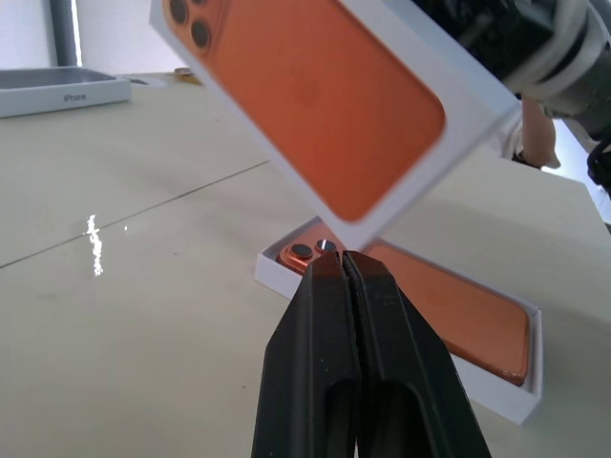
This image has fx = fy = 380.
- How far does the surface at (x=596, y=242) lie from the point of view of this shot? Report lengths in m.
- About 0.426 metres.
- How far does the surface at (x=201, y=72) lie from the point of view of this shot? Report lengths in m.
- About 0.166 metres.
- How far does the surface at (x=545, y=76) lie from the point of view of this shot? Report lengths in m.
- About 0.196 metres.
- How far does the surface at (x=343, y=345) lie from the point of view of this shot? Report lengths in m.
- About 0.062 metres.
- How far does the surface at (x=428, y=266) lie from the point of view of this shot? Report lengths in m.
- About 0.276 metres.
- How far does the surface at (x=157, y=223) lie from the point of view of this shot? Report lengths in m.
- About 0.288 metres.
